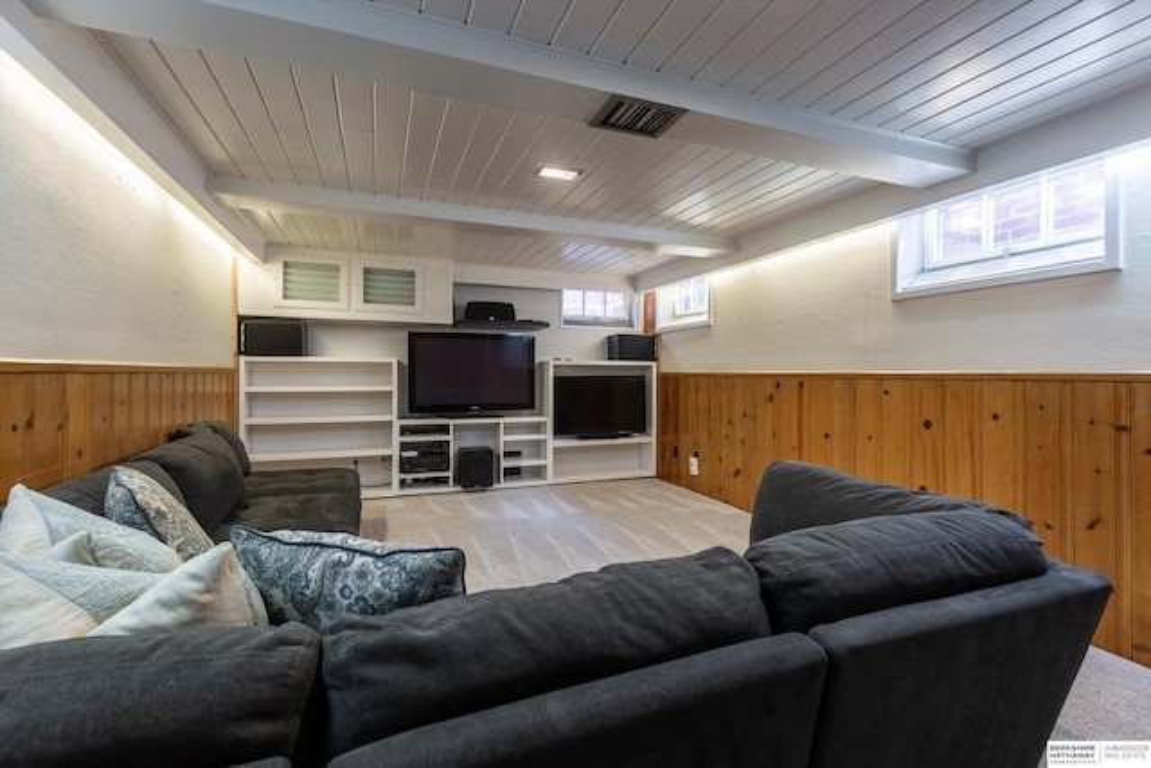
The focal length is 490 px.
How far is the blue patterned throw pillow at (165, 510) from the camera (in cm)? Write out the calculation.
Edges: (107, 484), (215, 545)
Physical size ≈ 33.5 cm
Apparent size = √((215 − 107)² + (545 − 484)²) = 124 px
Depth = focal length × physical size / apparent size = 490 × 33.5 / 124 = 132.4 cm
